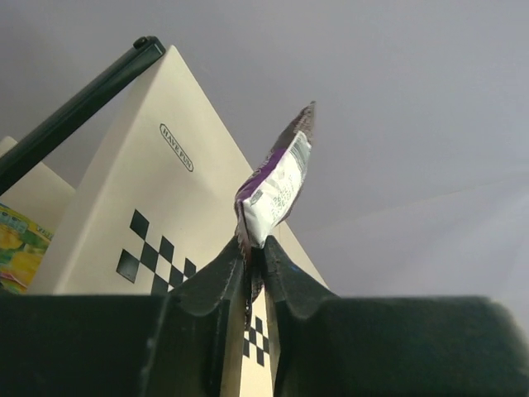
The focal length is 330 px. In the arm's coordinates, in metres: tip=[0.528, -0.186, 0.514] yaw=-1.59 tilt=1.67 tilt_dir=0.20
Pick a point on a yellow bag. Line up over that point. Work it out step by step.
Yellow bag: at (25, 241)
Spot straight below the gripper: (153, 273)
Error right in the picture ≈ 0.003 m
Error up in the picture ≈ 0.099 m
Picture right, in the arm's axes = (cos(yaw), sin(yaw)) = (cos(-1.59), sin(-1.59)) = (-0.019, -1.000)
Picture up, in the arm's axes = (-sin(yaw), cos(yaw)) = (1.000, -0.019)
Move = error right · picture right + error up · picture up = 0.003 · (-0.019, -1.000) + 0.099 · (1.000, -0.019) = (0.099, -0.005) m
Target = tip + move = (0.528, -0.186) + (0.099, -0.005) = (0.627, -0.191) m
Length of the move = √(0.099² + (-0.005)²) = 0.099 m
Already lined up (within 0.02 m)? 0.099 ≥ 0.02, so no
